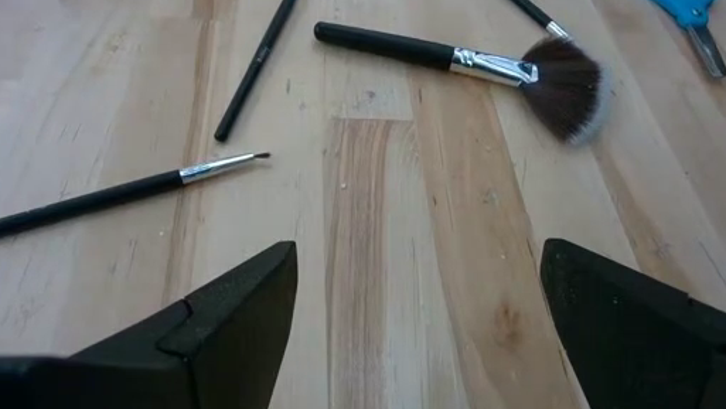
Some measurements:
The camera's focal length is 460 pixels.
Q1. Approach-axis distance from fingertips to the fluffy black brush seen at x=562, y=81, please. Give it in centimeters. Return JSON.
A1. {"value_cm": 13.2}

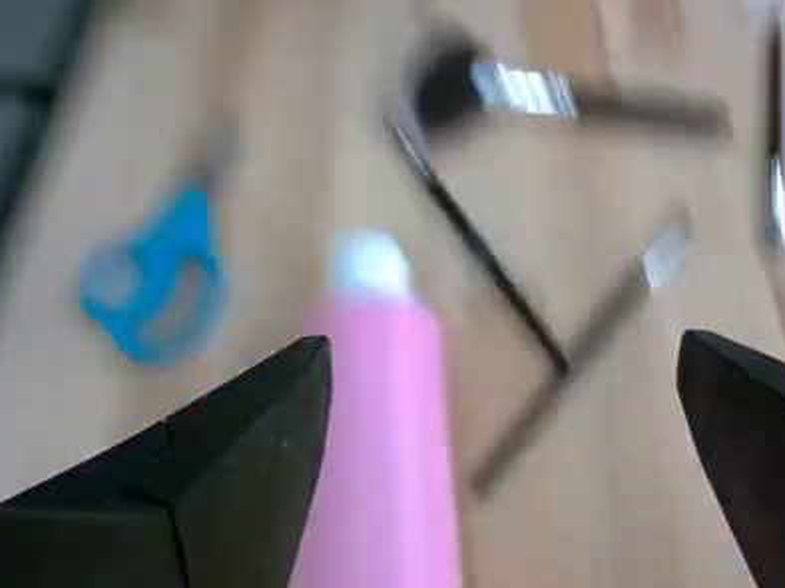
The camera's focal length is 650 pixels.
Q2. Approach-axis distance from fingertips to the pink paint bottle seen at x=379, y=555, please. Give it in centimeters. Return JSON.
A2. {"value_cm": 3.4}

